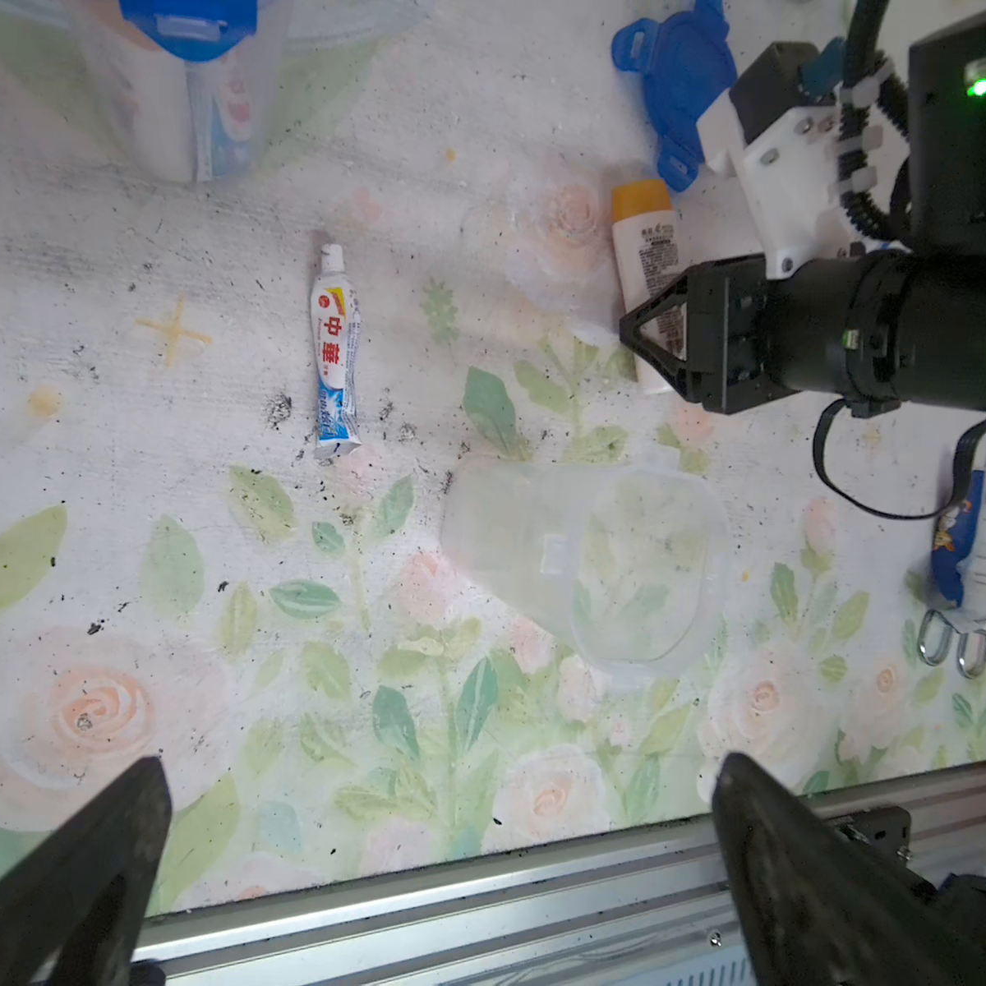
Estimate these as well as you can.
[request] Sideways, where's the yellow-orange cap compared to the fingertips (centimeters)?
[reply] 12 cm to the right.
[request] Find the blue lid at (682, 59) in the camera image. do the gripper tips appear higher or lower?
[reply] Lower.
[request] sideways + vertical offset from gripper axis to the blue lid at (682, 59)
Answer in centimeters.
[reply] 16 cm to the right and 15 cm up.
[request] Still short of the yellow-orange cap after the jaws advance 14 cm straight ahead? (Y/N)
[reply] Y.
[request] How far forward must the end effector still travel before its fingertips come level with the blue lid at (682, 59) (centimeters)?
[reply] 38 cm.
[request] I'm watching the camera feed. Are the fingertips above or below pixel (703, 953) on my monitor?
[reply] Above.
